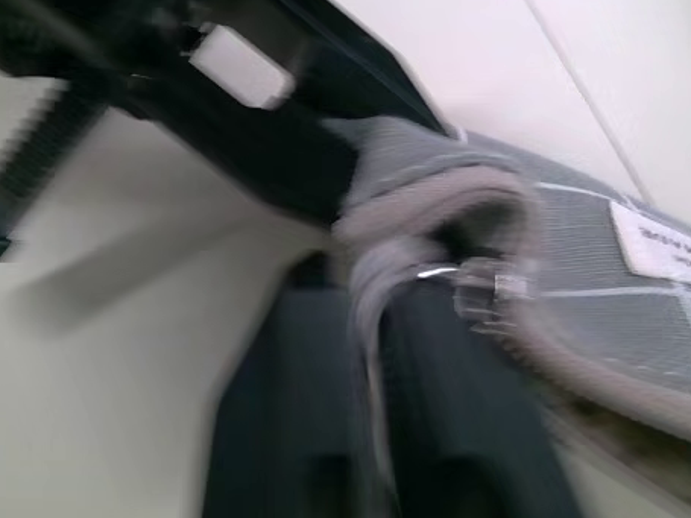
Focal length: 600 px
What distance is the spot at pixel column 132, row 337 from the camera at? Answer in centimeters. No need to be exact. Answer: 13
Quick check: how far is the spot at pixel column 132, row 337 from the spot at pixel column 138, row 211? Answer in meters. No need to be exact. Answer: 0.03
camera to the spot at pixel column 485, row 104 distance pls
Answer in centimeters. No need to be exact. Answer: 23
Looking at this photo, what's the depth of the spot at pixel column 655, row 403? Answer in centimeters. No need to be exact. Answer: 9
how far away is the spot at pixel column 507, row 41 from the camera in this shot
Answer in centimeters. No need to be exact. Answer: 26
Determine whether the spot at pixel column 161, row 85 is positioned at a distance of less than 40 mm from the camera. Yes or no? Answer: No
